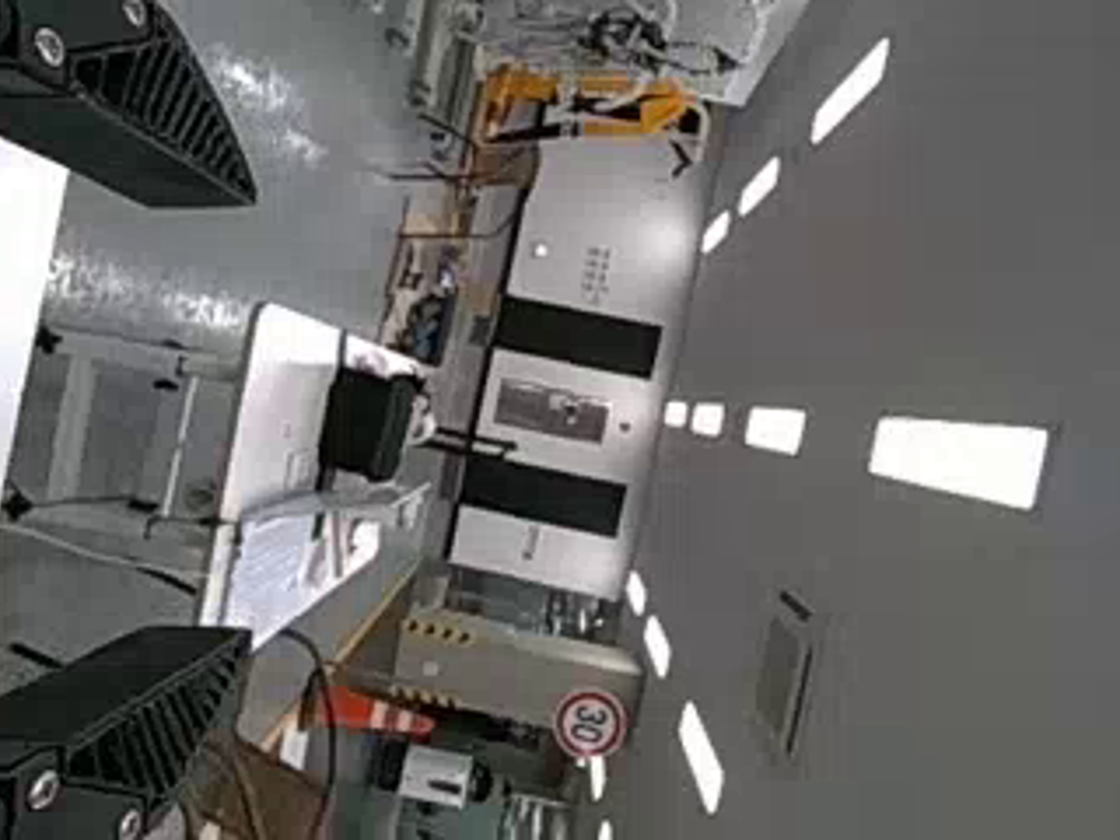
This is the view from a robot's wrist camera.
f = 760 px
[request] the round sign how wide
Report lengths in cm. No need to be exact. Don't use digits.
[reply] forty-five centimetres
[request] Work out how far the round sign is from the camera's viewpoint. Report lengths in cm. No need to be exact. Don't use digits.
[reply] five hundred nine centimetres
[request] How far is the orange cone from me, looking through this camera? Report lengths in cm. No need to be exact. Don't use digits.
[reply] four hundred seventy-nine centimetres
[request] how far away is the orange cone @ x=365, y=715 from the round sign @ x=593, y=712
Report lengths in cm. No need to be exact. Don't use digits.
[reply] one hundred fifty centimetres
